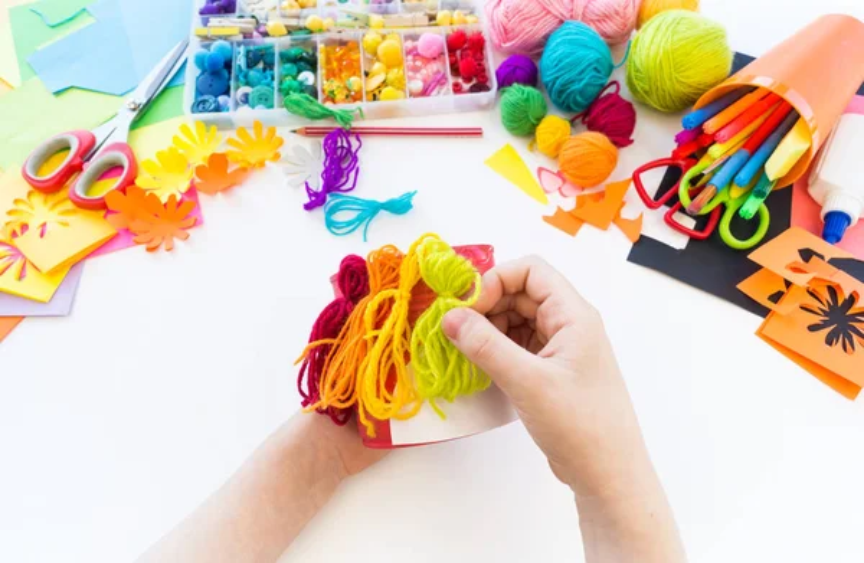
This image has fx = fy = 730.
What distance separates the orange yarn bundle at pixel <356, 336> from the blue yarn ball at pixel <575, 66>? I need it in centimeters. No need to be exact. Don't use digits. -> twenty-nine centimetres
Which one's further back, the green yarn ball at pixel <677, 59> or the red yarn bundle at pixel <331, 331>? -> the green yarn ball
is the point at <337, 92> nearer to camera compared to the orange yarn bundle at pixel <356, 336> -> no
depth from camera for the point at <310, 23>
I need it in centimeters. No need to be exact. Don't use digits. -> sixty-one centimetres
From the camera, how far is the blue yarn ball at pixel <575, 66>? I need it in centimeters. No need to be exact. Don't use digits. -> fifty-seven centimetres
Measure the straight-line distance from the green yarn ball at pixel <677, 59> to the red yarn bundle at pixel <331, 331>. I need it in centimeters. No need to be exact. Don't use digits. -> thirty-four centimetres
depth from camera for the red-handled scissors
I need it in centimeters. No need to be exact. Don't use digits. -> fifty-seven centimetres
